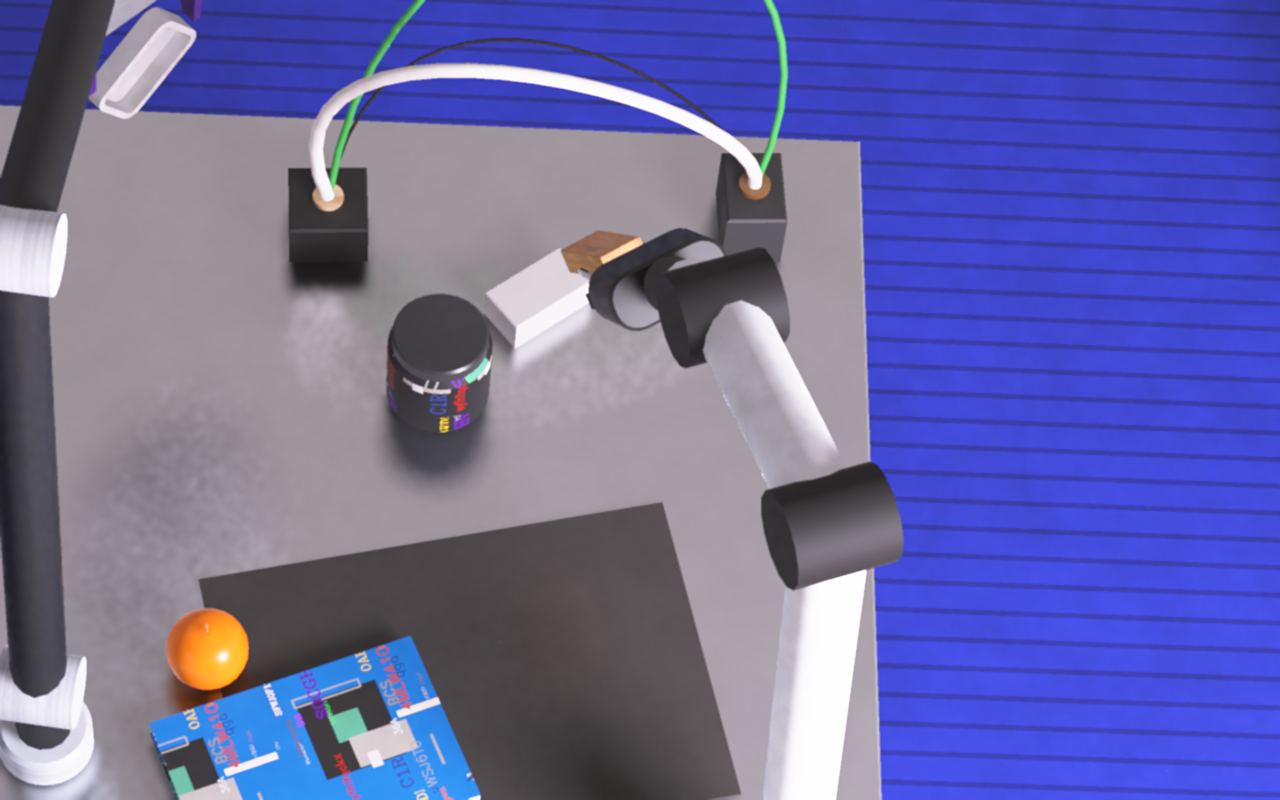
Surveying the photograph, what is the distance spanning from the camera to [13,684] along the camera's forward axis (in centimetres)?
320.5

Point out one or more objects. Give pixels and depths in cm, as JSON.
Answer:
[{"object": "tray", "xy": [141, 62], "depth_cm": 332.5}, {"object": "block", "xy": [597, 250], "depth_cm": 321.7}]

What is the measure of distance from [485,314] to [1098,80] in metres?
1.465

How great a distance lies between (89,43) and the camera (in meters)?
2.923

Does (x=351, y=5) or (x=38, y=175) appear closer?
(x=38, y=175)

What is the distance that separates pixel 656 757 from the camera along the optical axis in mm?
3348

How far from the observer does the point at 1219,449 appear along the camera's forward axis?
456.7 centimetres

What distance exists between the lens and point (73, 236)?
140.98 inches

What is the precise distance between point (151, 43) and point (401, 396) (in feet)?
1.244

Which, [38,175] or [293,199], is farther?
[293,199]

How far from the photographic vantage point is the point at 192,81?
15.534 feet

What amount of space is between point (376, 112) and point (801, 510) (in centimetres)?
203.9

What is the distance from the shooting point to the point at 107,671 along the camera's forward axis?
11.015 feet

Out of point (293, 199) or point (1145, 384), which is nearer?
point (293, 199)

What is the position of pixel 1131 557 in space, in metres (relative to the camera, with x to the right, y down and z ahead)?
(0.541, 0.173, 4.485)

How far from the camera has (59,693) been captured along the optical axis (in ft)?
10.514

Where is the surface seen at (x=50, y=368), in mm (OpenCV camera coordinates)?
(-420, -22, 2906)

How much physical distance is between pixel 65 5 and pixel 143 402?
62.7cm
